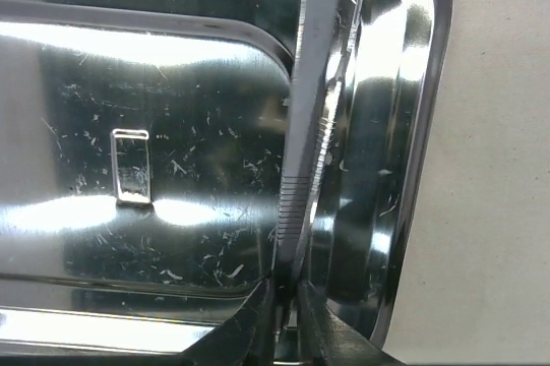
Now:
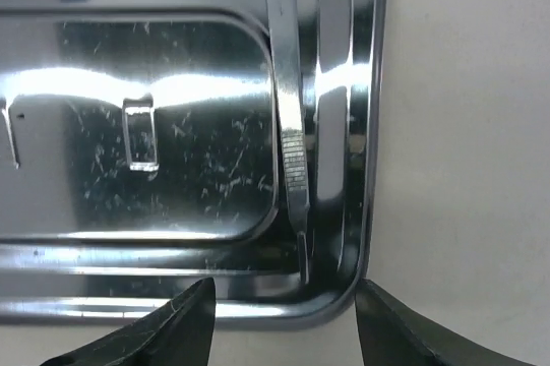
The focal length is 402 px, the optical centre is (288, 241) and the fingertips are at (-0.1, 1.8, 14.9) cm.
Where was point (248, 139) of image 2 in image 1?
[261, 184]
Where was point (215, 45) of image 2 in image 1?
[227, 68]
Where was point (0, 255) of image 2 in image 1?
out of view
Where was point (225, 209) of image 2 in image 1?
[227, 260]
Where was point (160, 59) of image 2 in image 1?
[160, 81]
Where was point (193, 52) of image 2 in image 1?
[201, 76]
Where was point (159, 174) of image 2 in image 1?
[152, 213]
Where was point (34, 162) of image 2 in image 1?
out of view
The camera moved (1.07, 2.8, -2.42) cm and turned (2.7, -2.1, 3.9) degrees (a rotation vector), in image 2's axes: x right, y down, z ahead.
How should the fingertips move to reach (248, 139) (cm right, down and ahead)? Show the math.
Same point in image 1: (261, 184)
Lens distortion: small
Without the rotation = (261, 184) rotated by (-2.7, 2.1, -3.9) degrees = (273, 205)
Disparity in y = 205 - 139 = 66 px
Pixels from centre = 205 - 241 = -36 px
Depth = (focal length * move down - pixels from centre * move ahead) / disparity = (402 * 2.8 - (-36) * (-2.42)) / 66 = (1125.6 - 87.12) / 66 = 1038.48 / 66 = 15.7 cm
Right of the camera = (x - centre x) * depth / focal length = (248 - 288) * 15.7 / 402 = -1.6 cm
Down from the camera = (y - centre y) * depth / focal length = (139 - 241) * 15.7 / 402 = -4.0 cm
Offset = (right, down, depth) - fingertips = (-1.6, -4.0, 15.7) - (-0.1, 1.8, 14.9) = (-1.5, -5.8, 0.8) cm
Between the fingers? no
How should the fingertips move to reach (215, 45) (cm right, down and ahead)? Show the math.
Same point in image 1: (227, 68)
Lens distortion: small
Without the rotation = (227, 68) rotated by (-2.7, 2.1, -3.9) degrees = (232, 95)
Disparity in y = 95 - 45 = 50 px
Pixels from centre = 95 - 241 = -146 px
Depth = (focal length * move down - pixels from centre * move ahead) / disparity = (402 * 2.8 - (-146) * (-2.42)) / 50 = (1125.6 - 353.32) / 50 = 772.28 / 50 = 15.4 cm
Right of the camera = (x - centre x) * depth / focal length = (215 - 288) * 15.4 / 402 = -2.8 cm
Down from the camera = (y - centre y) * depth / focal length = (45 - 241) * 15.4 / 402 = -7.5 cm
Offset = (right, down, depth) - fingertips = (-2.8, -7.5, 15.4) - (-0.1, 1.8, 14.9) = (-2.7, -9.3, 0.5) cm
Between the fingers? no
